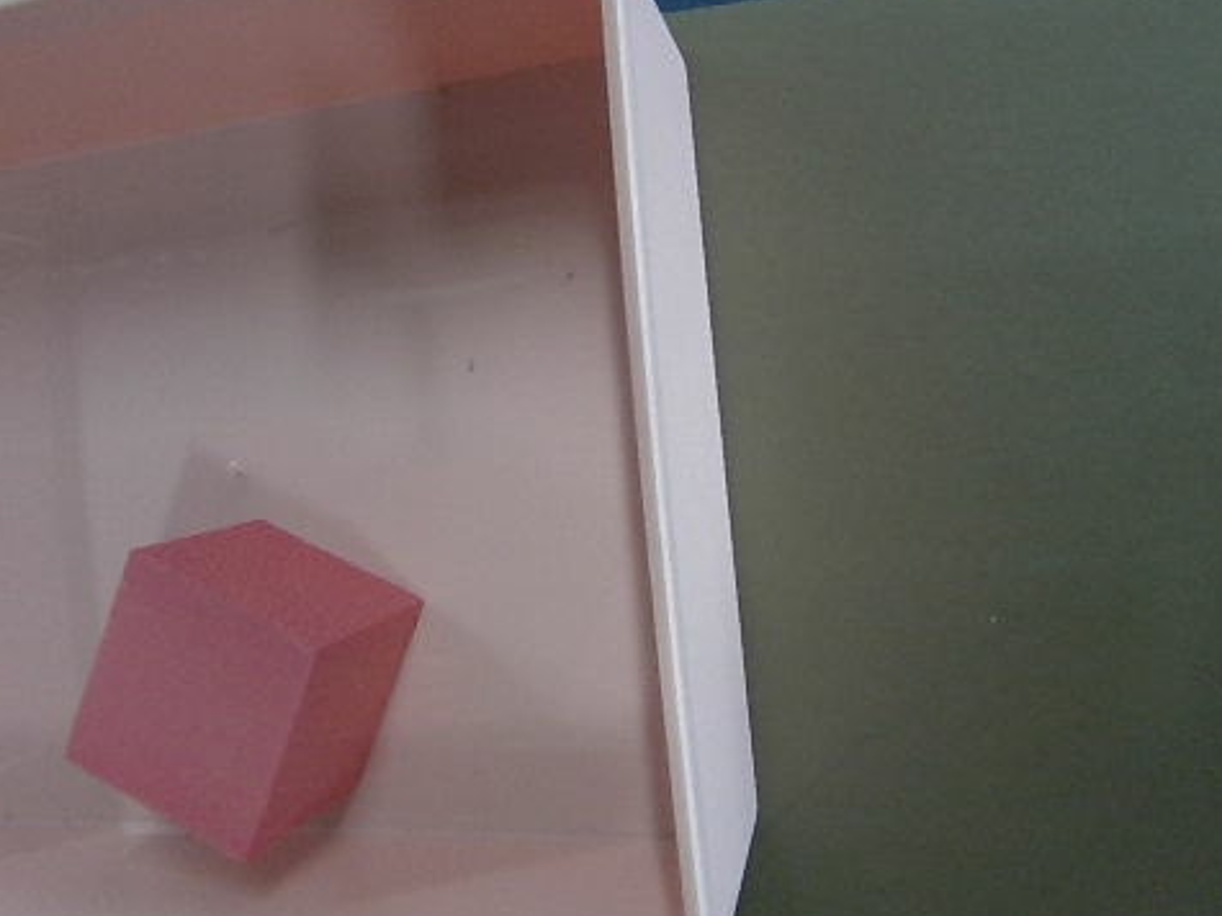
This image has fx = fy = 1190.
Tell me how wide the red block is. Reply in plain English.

Somewhere near 8.4 cm.

